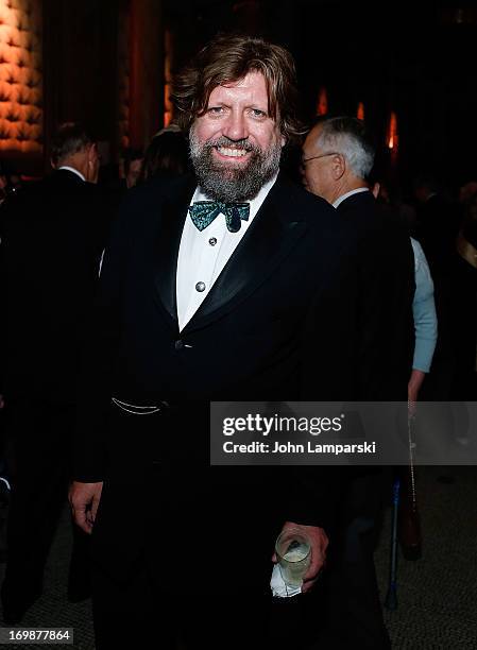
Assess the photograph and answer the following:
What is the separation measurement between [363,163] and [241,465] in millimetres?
1514

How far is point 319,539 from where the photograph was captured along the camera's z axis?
1.71m

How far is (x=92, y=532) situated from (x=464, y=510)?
9.44ft

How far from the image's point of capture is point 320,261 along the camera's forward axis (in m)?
1.70

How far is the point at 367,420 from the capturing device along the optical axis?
2490 millimetres

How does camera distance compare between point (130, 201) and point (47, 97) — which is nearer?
point (130, 201)

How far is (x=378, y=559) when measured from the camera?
355 centimetres

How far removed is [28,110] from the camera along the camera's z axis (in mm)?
7785

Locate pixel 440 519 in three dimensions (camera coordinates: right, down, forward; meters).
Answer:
(1.08, 1.04, 4.04)

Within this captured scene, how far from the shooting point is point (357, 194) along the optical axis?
274 centimetres

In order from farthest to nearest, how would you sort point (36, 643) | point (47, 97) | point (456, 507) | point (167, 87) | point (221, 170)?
point (167, 87) → point (47, 97) → point (456, 507) → point (36, 643) → point (221, 170)

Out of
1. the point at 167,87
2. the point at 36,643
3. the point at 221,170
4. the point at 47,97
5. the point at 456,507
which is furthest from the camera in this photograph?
the point at 167,87

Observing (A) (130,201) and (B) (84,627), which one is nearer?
(A) (130,201)

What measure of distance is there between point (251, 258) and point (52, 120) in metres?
6.95

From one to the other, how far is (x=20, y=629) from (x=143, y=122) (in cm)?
694

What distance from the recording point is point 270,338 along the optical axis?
1.70 m

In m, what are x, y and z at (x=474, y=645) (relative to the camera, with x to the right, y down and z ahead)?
(0.89, 1.21, 2.84)

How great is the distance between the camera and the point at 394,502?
3.13 meters

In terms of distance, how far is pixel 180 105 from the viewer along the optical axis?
77.1 inches

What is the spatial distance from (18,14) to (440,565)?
652cm

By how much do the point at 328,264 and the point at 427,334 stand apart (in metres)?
1.70

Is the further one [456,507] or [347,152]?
[456,507]

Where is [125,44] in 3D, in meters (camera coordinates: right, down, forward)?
(-1.45, -3.63, 9.74)
